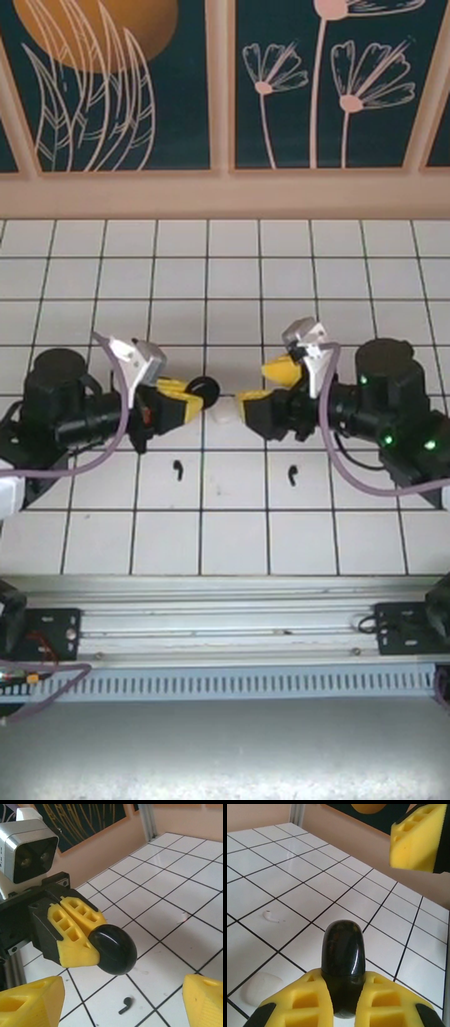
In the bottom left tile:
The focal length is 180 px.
**gripper pushed 0.028 meters where it points... still short of the case at (112, 949)? Answer yes or no.**
yes

**Work out how far left or right the case at (112, 949) is from the claw. Reply in plain English.**
The left/right gap between the gripper fingers and the case at (112, 949) measures 0.008 meters to the left.

